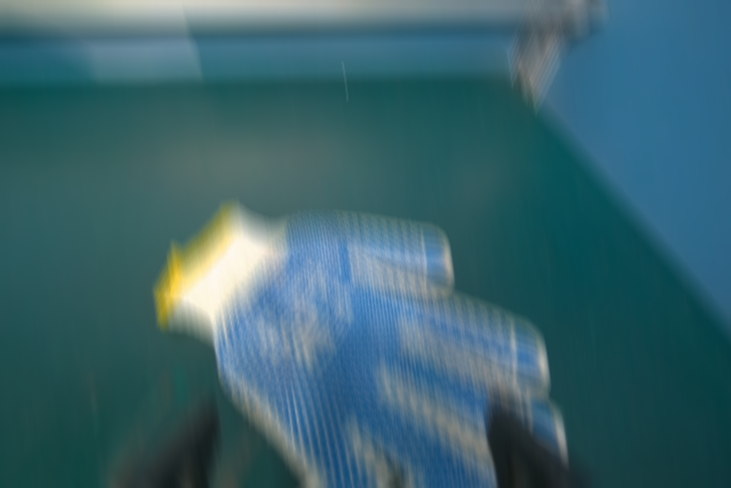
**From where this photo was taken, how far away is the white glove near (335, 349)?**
6.5in

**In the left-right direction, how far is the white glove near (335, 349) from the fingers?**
Left 0.2in

